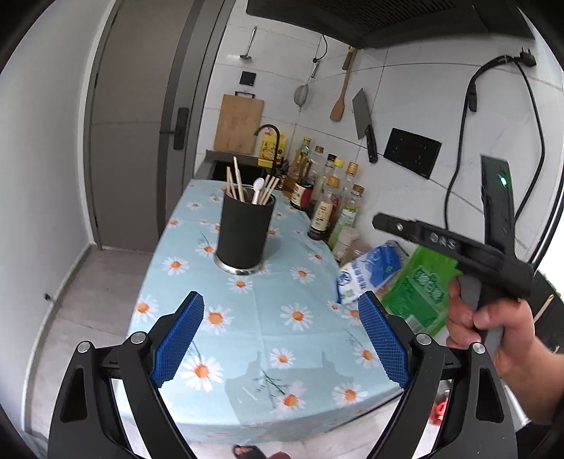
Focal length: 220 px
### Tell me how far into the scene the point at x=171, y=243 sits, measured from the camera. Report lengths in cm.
49.0 centimetres

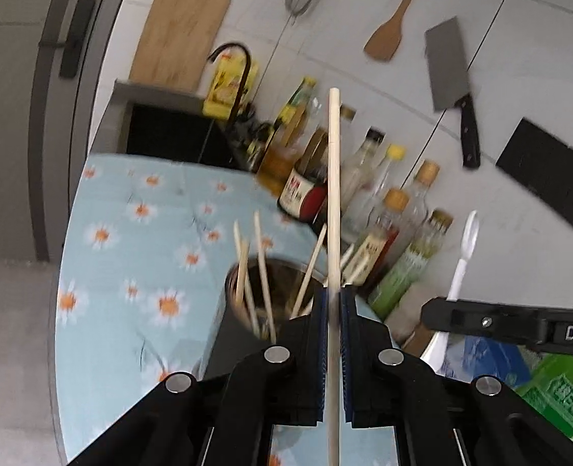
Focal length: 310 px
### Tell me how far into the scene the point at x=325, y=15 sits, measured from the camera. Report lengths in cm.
77.6 centimetres

